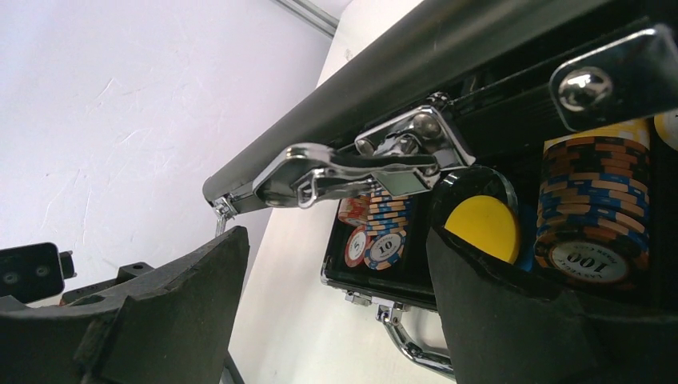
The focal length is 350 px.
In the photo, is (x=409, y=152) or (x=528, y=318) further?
(x=409, y=152)

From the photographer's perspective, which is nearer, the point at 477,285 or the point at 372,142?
the point at 477,285

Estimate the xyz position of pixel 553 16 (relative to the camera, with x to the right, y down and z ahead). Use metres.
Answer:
(0.047, -0.039, 0.076)

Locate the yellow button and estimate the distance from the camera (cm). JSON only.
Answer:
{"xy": [484, 226], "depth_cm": 18.8}

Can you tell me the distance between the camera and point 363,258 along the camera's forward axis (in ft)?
0.936

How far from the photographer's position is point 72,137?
1.844ft

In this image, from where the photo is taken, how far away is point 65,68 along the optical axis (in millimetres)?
561

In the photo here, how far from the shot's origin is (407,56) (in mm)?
101

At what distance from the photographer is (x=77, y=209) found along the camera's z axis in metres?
0.563

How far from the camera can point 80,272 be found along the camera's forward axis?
22.14 inches

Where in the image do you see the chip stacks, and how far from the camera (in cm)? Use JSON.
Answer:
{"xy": [593, 207], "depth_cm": 13.6}

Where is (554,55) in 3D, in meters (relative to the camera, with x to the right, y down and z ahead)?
(0.051, -0.033, 0.081)

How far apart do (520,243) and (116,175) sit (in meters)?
0.637

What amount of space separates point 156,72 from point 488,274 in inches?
27.29

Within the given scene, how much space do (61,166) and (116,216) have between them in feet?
0.373

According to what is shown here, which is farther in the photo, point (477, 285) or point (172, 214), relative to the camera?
point (172, 214)

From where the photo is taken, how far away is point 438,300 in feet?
0.433

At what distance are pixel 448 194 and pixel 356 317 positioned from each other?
15.0 centimetres

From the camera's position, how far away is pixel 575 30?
0.248 feet
